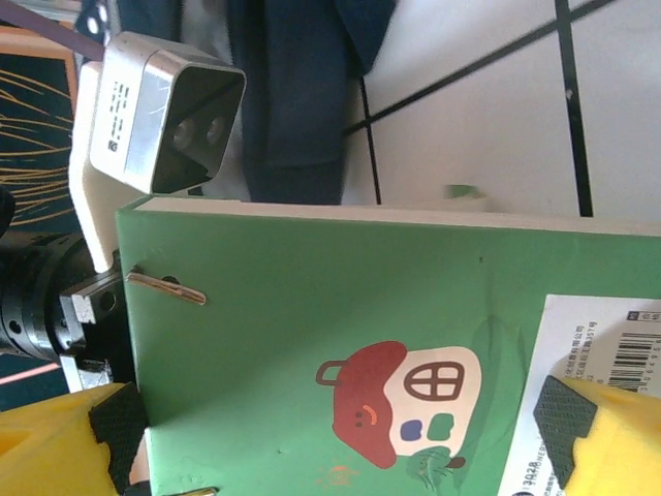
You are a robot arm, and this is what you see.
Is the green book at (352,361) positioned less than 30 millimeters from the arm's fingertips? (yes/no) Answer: yes
